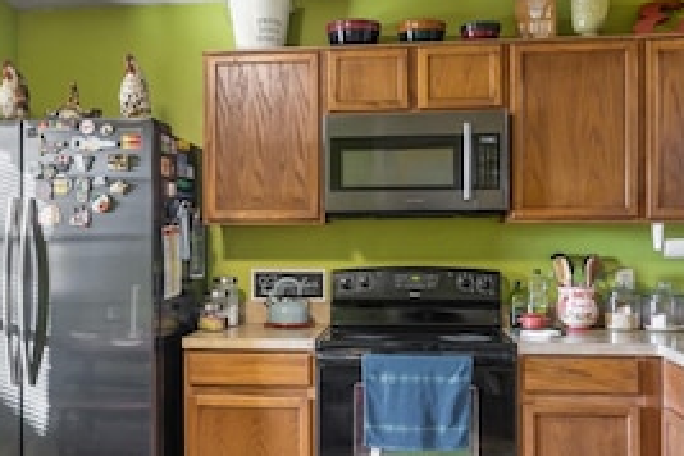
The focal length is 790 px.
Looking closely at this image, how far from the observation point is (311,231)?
3.70 metres

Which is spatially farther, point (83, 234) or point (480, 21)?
point (480, 21)

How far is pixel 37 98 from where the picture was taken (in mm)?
3814

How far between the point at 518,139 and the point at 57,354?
2.07 m

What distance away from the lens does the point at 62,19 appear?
3812mm

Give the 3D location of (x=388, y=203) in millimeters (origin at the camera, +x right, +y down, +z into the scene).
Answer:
(186, -100, 3363)

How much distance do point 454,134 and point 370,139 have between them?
35 centimetres

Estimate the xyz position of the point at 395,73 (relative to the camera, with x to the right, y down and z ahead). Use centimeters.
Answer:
(22, -66, 341)

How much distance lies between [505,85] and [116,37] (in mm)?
1847

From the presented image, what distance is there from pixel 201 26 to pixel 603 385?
2.38 metres

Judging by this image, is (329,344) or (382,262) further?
(382,262)

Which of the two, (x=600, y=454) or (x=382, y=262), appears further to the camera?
(x=382, y=262)

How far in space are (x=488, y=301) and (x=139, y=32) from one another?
2071mm

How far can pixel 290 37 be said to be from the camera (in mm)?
3715

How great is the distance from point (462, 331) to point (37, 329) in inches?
68.7

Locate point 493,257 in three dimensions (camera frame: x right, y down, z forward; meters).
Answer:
(0.68, 0.14, 3.65)

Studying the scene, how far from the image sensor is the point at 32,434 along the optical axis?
298 centimetres

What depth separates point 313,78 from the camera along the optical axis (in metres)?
3.42

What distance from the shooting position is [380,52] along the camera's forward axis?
3415 millimetres

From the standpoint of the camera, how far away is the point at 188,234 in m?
3.38

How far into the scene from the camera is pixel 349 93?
3.41m
